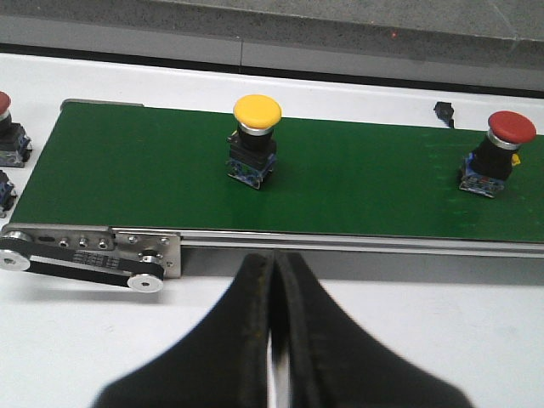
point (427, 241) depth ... 0.35 metres.
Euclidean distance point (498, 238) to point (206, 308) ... 0.26 metres.
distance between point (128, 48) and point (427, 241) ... 0.46 metres.
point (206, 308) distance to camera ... 0.36 metres.
